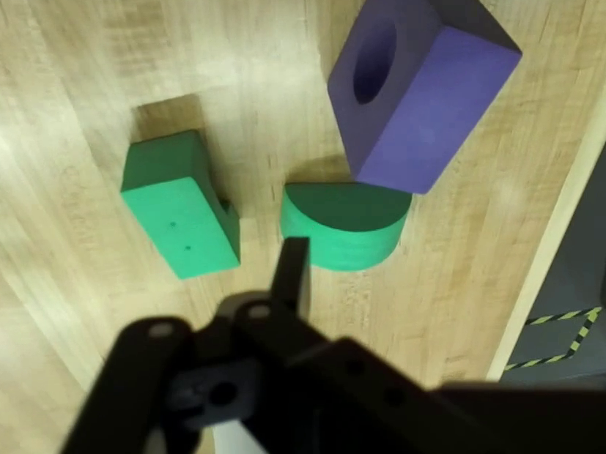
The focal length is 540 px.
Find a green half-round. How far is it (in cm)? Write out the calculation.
Location: (349, 239)
Edges: (281, 227), (403, 227)
Size in pixels = 403 - 281 = 122 px
True size ≈ 7.4 cm
Distance = focal length · true size / size in pixels = 540 · 7.4 / 122 = 32.8 cm
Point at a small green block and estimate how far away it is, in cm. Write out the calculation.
Location: (185, 220)
Edges: (150, 139), (208, 273)
Size in pixels = √((208 - 150)² + (273 - 139)²) = 146 px
True size ≈ 8.1 cm
Distance = focal length · true size / size in pixels = 540 · 8.1 / 146 = 30.0 cm
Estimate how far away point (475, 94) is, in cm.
20.8
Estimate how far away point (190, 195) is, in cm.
26.6
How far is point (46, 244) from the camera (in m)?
0.320
